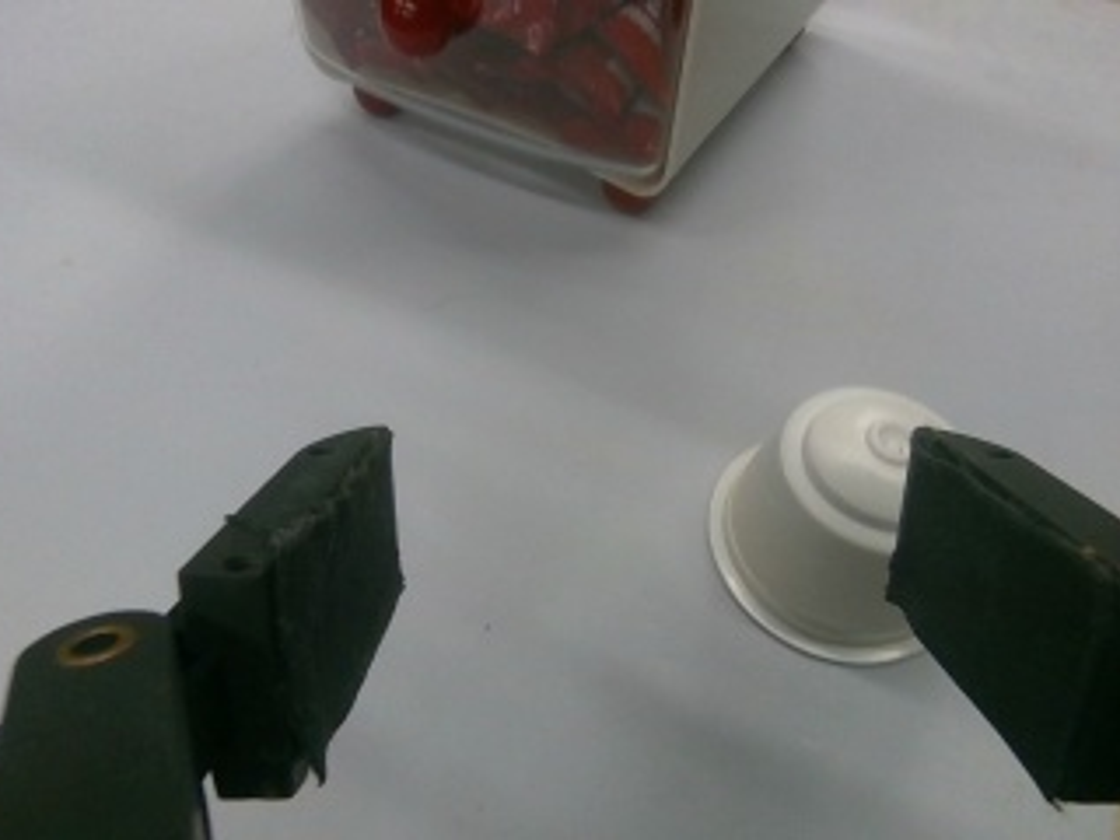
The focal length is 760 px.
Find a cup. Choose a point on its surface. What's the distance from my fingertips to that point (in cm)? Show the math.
Where the fingertips would meet: pixel (636, 464), depth ≈ 11.2 cm
Cup: pixel (817, 526), depth ≈ 13.0 cm
Forward = object depth - fingertip depth = 13.0 - 11.2 = 1.8 cm
Right of the fingertips ≈ 3.2 cm
Down from the fingertips ≈ 1.2 cm
Distance = sqrt(forward^2 + right^2 + down^2) = sqrt(1.8^2 + 3.2^2 + 1.2^2) = 3.9 cm
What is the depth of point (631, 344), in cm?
19.2
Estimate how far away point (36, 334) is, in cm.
18.6
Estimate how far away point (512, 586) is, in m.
0.15
